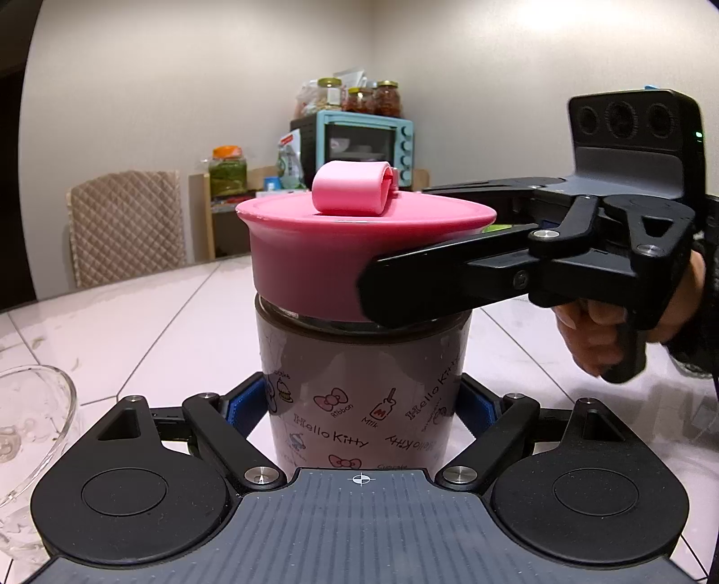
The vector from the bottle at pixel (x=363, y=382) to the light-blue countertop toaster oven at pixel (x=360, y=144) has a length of 127 cm.
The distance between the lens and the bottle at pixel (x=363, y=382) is 9 cm.
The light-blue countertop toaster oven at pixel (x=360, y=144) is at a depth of 120 cm.
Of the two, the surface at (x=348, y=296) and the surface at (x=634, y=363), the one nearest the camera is the surface at (x=348, y=296).
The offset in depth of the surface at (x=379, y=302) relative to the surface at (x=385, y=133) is -113 cm.
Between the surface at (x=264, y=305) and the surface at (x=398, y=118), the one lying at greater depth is the surface at (x=398, y=118).
